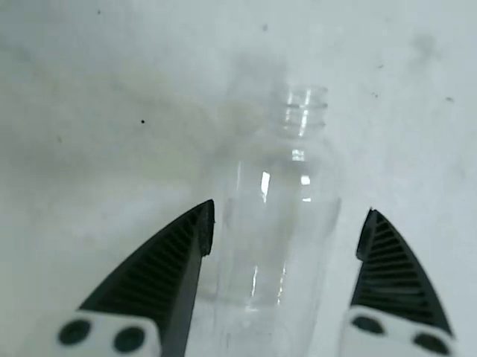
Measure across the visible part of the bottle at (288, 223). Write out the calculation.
True size ≈ 5.0 cm
Endpoints: (223, 216), (332, 229)
Apparent size = √((332 - 223)² + (229 - 216)²) = 110 px
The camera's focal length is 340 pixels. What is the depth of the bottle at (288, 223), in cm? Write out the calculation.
Distance = focal length · true size / apparent size = 340 · 5.0 / 110 = 15.5 cm
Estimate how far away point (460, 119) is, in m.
0.143
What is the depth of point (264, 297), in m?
0.158
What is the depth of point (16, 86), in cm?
12.4
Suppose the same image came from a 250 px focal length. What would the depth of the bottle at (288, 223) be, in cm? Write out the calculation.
Distance = focal length · true size / apparent size = 250 · 5.0 / 110 = 11.4 cm
